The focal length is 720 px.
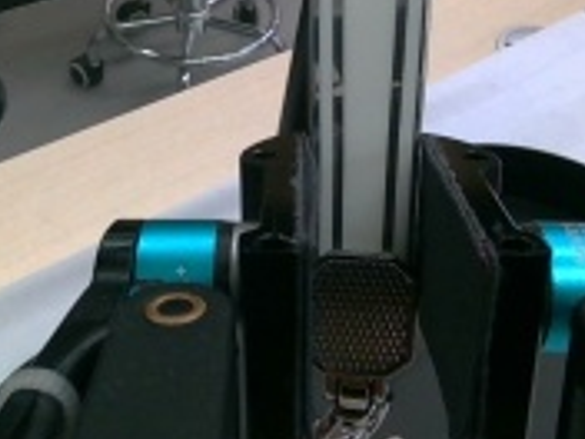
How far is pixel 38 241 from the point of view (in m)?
0.31

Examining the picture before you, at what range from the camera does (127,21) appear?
1459mm

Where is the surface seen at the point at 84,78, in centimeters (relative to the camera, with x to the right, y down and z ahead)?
(-39.9, -27.2, 136.8)

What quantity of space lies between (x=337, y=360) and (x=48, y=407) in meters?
0.04

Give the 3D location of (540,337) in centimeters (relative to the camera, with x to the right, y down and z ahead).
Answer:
(2.5, 1.2, 7.4)

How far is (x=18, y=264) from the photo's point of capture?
0.996ft

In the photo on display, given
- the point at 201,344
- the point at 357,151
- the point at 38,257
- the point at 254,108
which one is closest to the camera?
the point at 201,344

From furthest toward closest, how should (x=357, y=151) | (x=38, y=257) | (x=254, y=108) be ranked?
(x=254, y=108), (x=38, y=257), (x=357, y=151)

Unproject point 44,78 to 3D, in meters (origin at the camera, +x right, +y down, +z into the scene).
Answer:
(-0.484, -0.277, 1.392)

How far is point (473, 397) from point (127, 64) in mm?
1431

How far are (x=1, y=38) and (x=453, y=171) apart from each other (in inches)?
61.11

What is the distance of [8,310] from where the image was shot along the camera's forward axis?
0.27m

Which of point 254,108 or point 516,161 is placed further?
point 254,108

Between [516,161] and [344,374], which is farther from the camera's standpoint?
[516,161]

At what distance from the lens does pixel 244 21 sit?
4.788 ft

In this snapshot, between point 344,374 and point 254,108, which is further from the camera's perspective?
point 254,108

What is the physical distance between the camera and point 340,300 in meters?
0.09

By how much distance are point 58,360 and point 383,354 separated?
4.0 centimetres

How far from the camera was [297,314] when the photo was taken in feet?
0.25

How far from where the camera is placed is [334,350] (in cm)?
9.2

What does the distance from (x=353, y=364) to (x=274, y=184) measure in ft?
0.08

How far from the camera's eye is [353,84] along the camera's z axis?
0.08 m

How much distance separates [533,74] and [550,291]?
350 millimetres
